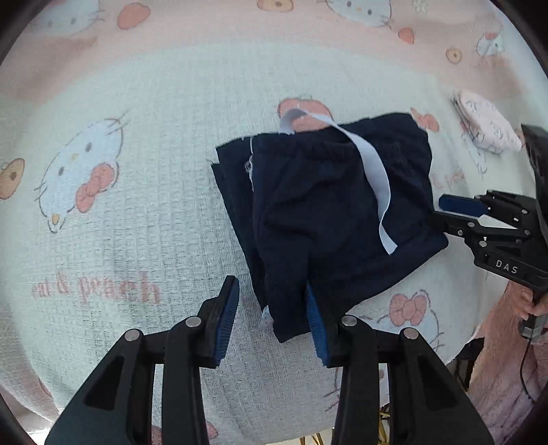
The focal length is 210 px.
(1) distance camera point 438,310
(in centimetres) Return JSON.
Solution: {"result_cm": 16.2}
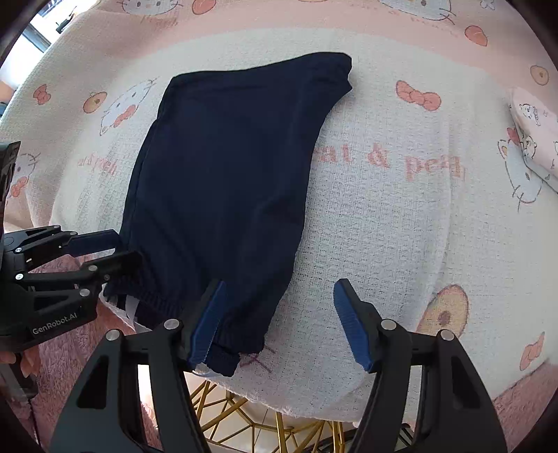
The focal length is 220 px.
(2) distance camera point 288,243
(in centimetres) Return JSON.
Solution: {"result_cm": 16.0}
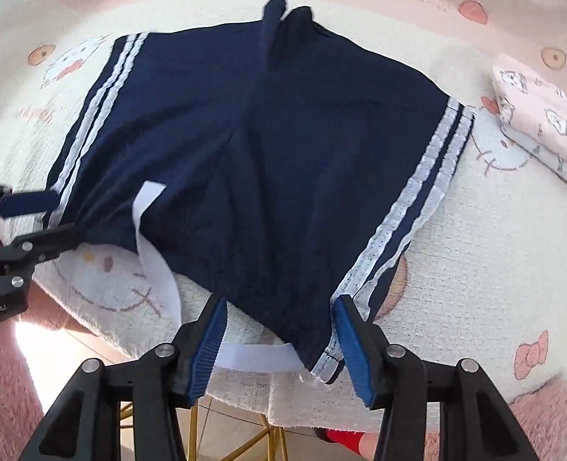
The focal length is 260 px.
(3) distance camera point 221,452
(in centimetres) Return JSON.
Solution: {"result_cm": 59.6}
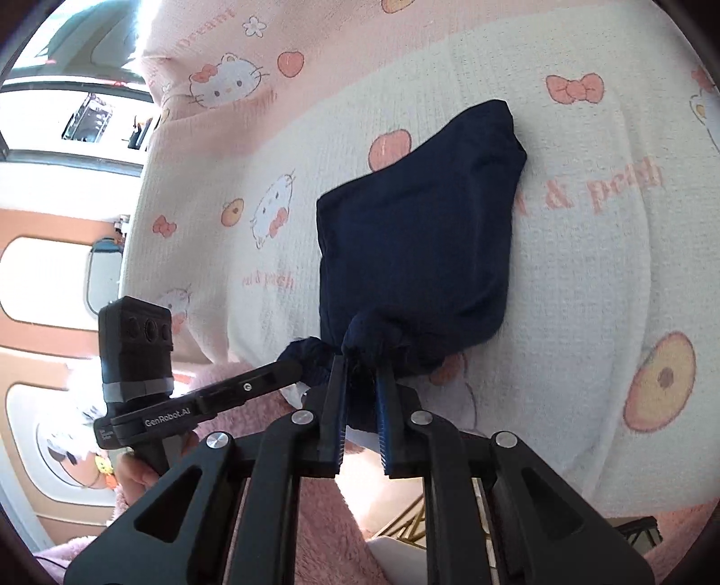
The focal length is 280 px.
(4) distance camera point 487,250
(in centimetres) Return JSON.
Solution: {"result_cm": 16.1}
